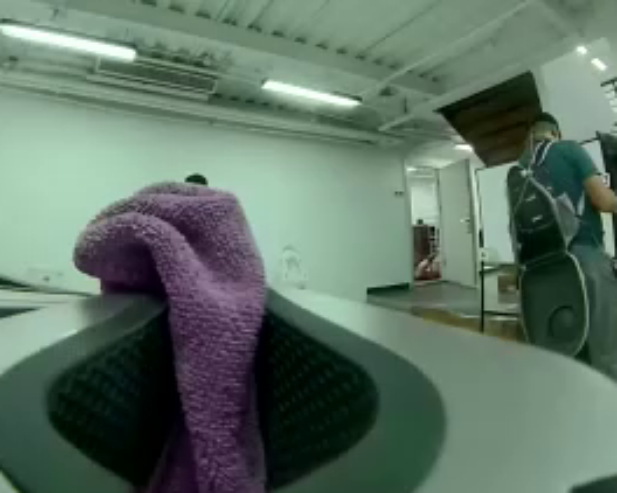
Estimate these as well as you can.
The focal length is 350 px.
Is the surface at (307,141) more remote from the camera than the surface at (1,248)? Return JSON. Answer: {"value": true}
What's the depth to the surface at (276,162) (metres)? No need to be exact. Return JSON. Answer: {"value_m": 4.2}
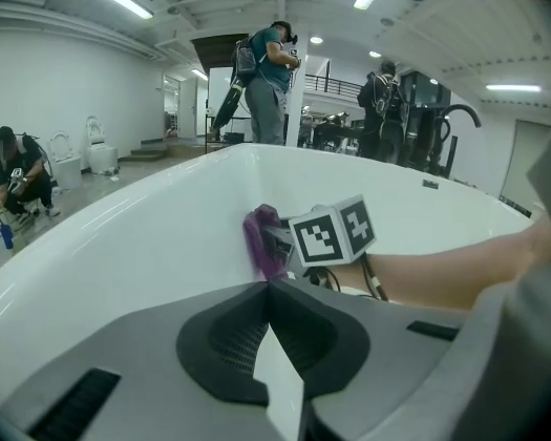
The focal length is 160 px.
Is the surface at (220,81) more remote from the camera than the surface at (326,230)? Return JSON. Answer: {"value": true}
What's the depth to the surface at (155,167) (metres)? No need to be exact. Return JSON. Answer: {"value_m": 2.0}
